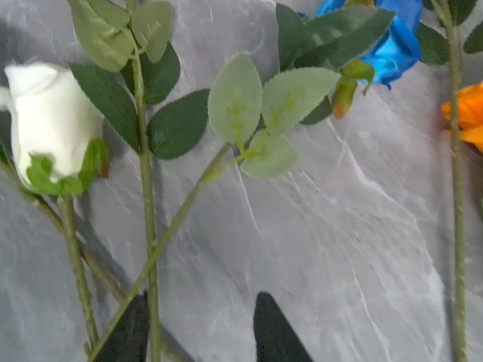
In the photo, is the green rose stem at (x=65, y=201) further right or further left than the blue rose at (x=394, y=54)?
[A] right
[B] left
B
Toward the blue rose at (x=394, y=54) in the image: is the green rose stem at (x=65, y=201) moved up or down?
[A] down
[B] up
B
